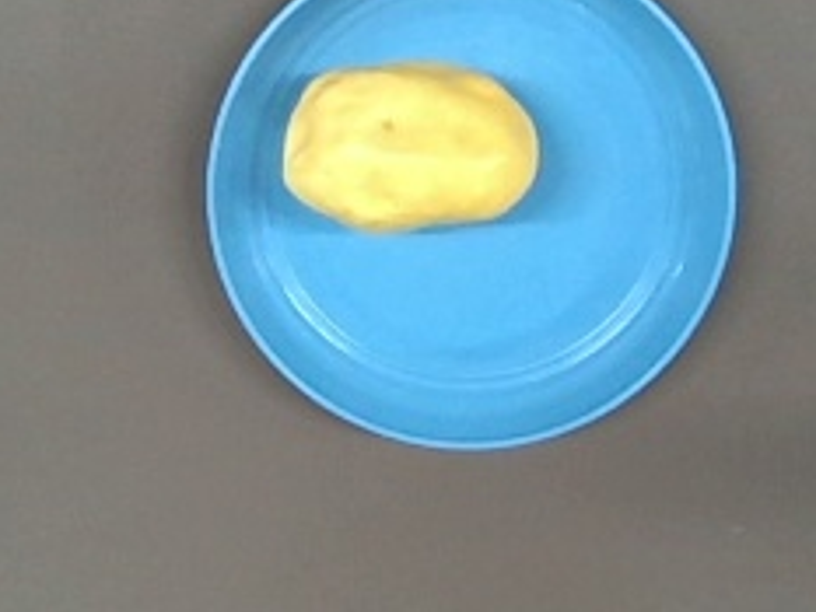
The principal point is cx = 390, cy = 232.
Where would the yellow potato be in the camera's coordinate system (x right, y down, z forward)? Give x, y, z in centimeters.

(0.1, -2.9, 47.4)

